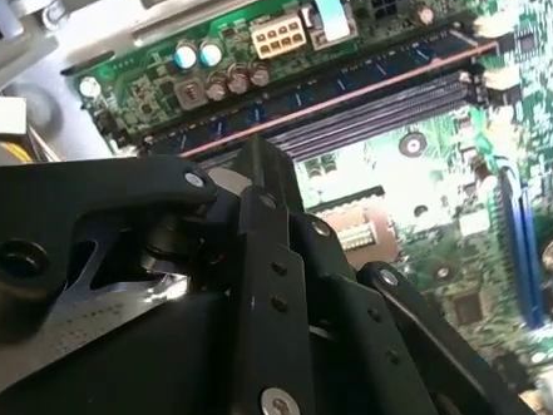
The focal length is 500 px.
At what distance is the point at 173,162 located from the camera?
11.2 cm

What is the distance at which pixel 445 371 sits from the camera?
0.327ft

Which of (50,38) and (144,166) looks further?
(50,38)

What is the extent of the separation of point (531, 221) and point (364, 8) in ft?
0.416

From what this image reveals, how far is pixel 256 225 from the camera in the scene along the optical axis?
0.346ft

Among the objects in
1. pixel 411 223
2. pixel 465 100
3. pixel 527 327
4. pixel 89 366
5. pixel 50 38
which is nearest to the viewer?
pixel 89 366

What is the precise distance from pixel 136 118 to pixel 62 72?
0.121 ft

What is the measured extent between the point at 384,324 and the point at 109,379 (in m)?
0.049

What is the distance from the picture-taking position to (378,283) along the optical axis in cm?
11.3

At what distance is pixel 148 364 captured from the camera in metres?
0.069

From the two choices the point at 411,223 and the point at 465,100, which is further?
the point at 411,223

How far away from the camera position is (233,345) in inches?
2.81

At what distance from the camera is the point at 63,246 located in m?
0.072

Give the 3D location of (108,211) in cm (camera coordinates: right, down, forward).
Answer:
(-3.0, 0.1, 8.7)

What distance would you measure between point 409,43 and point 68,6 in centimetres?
13.5

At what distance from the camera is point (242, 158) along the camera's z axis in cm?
14.8

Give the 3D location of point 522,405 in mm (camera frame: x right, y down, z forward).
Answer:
(45, 36, 94)

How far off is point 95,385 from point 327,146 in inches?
6.41

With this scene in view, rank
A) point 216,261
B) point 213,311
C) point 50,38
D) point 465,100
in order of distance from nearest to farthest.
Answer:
point 213,311 < point 216,261 < point 50,38 < point 465,100

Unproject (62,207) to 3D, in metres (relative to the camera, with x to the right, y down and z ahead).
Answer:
(-0.035, 0.000, 0.079)

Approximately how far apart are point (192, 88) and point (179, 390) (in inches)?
5.71

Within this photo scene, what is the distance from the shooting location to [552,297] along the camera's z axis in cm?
26.6

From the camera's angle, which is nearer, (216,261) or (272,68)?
(216,261)
